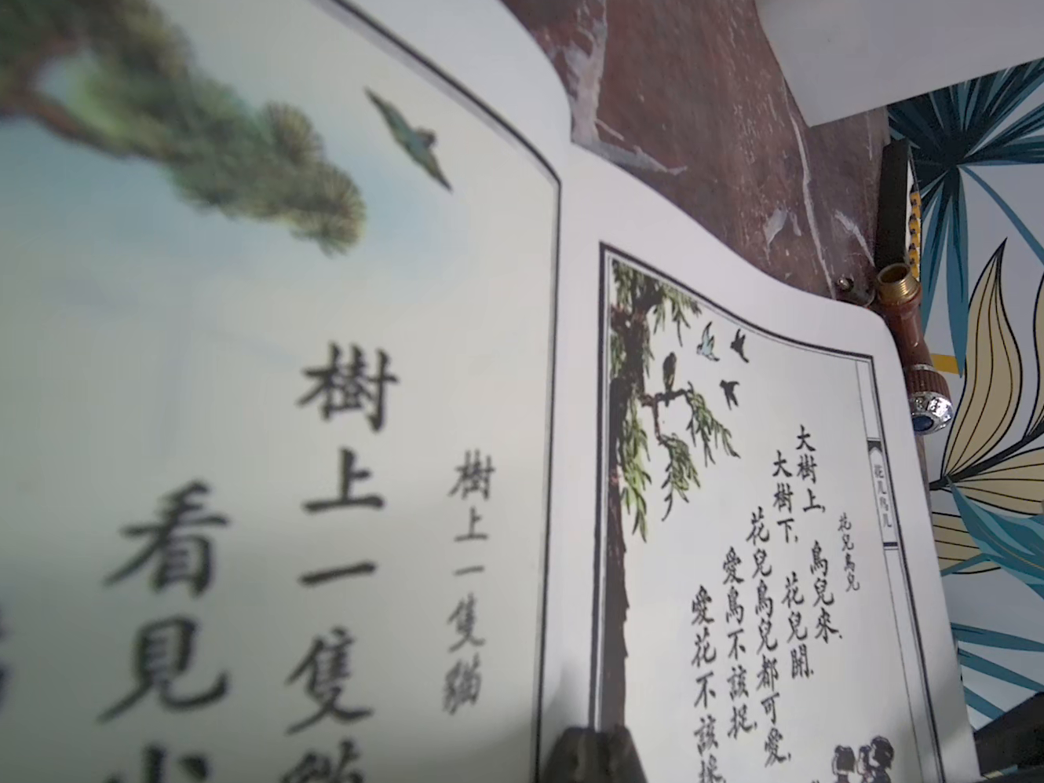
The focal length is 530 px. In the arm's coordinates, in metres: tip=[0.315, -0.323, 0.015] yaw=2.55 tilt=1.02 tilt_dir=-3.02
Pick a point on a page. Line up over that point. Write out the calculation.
Page: at (763, 647)
Where the gripper would land: (591, 745)
Gap right in the picture ≈ 0.066 m
Gap up in the picture ≈ 0.004 m
Picture right, in the arm's axes = (cos(yaw), sin(yaw)) = (cos(2.55), sin(2.55)) = (-0.830, 0.558)
Picture up, in the arm's axes = (-sin(yaw), cos(yaw)) = (-0.558, -0.830)
Move = gap right * picture right + gap up * picture up = 0.066 * (-0.830, 0.558) + 0.004 * (-0.558, -0.830) = (-0.057, 0.034) m
New position = tip + move = (0.315, -0.323) + (-0.057, 0.034) = (0.258, -0.289) m
Distance to move = sqrt((-0.057)^2 + 0.034^2) = 0.066 m
Lined up to begin with (within 0.02 m)? 0.066 >= 0.02, so no
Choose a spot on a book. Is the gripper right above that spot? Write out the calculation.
Book: at (355, 460)
Where the gripper would land: (591, 745)
Gap right in the picture ≈ -0.045 m
Gap up in the picture ≈ 0.045 m
Picture right, in the arm's axes = (cos(yaw), sin(yaw)) = (cos(2.55), sin(2.55)) = (-0.830, 0.558)
Picture up, in the arm's axes = (-sin(yaw), cos(yaw)) = (-0.558, -0.830)
Move = gap right * picture right + gap up * picture up = -0.045 * (-0.830, 0.558) + 0.045 * (-0.558, -0.830) = (0.012, -0.062) m
New position = tip + move = (0.315, -0.323) + (0.012, -0.062) = (0.327, -0.385) m
Distance to move = sqrt(0.012^2 + (-0.062)^2) = 0.063 m
Lined up (within 0.02 m)? 0.063 >= 0.02, so no
